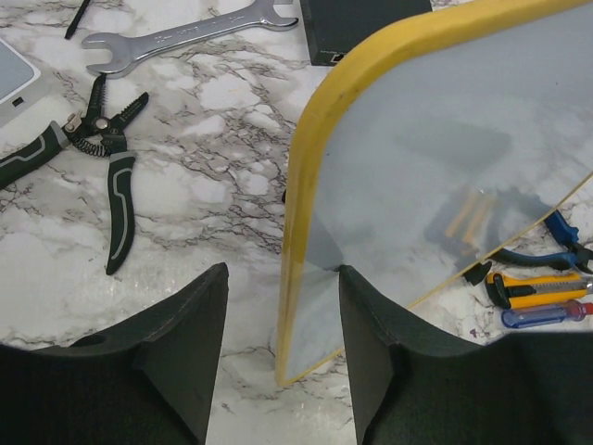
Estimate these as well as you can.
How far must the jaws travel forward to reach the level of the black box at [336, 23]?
33.3 cm
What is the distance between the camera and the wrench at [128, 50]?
33.3 cm
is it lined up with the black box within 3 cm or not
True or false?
false
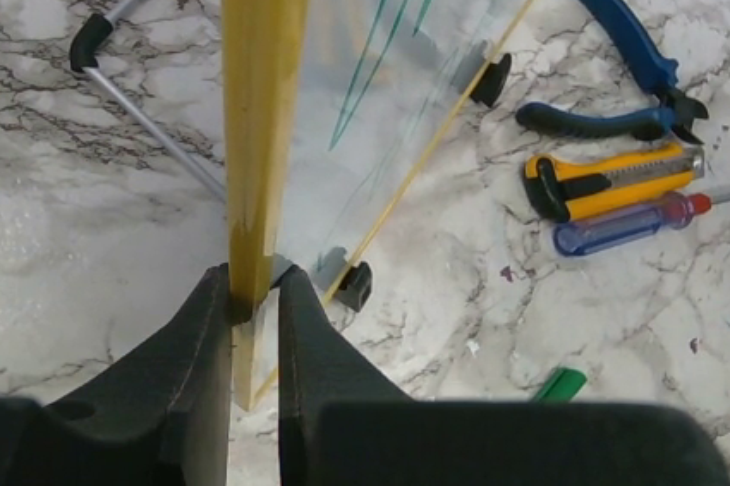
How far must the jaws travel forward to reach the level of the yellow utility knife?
15.8 cm
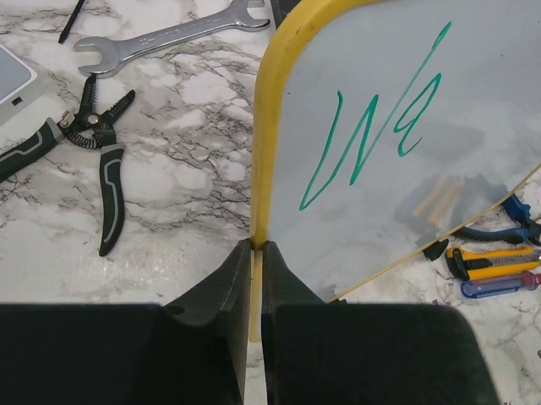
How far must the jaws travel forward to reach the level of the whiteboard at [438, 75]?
3.0 cm
